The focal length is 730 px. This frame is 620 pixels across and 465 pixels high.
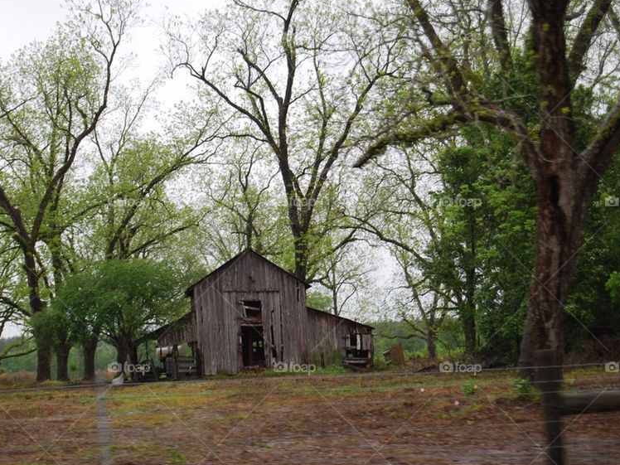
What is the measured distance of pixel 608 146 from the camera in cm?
1259

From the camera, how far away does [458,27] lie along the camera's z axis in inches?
576

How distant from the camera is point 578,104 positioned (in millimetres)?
24924

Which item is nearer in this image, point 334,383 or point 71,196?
point 334,383

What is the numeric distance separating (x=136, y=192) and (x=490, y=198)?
24471 millimetres

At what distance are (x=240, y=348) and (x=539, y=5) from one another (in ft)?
83.5

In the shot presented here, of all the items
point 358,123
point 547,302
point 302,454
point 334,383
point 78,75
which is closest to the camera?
point 302,454

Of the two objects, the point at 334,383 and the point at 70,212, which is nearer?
the point at 334,383

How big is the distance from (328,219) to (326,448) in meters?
30.9

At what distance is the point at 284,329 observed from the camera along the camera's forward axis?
119 feet

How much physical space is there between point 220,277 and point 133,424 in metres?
22.0

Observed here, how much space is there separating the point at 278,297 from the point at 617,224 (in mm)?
16115

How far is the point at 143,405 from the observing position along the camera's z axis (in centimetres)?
1707

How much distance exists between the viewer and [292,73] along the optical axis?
138ft

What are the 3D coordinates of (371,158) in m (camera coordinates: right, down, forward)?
(1.21, -1.45, 14.41)

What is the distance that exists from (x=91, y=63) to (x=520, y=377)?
1385 inches

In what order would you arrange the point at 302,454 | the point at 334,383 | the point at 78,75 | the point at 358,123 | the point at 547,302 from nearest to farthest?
the point at 302,454 < the point at 547,302 < the point at 358,123 < the point at 334,383 < the point at 78,75

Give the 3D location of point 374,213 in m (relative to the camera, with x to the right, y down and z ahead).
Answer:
(3.58, -1.07, 40.96)

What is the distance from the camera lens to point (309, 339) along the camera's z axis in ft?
120

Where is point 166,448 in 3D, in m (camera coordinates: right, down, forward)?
(-1.97, 2.96, 9.96)

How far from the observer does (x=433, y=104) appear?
13889mm

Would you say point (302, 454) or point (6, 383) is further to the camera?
point (6, 383)

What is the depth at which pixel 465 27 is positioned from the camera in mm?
14621
